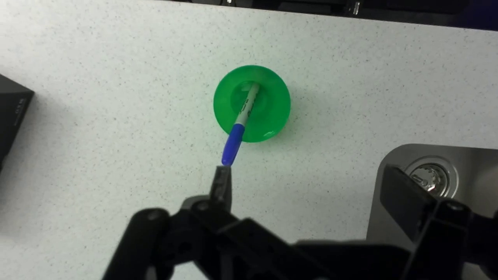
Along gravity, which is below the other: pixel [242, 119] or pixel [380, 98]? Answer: Pixel [380, 98]
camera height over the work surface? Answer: 368 mm
